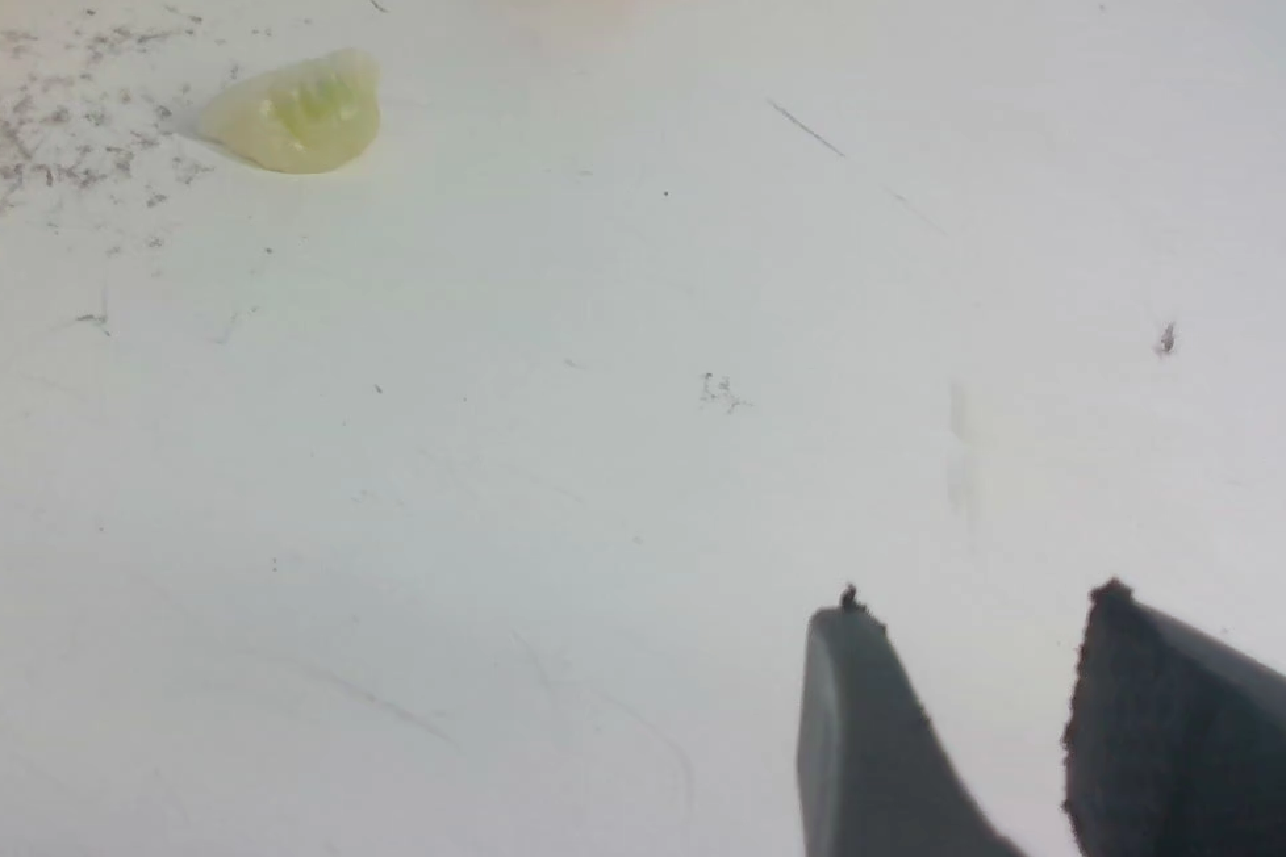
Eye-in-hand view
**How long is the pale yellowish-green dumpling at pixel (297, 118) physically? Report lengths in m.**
0.048 metres

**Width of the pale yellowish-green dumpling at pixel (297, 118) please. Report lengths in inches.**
1.2 inches

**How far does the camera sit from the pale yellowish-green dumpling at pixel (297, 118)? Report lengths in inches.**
13.8 inches

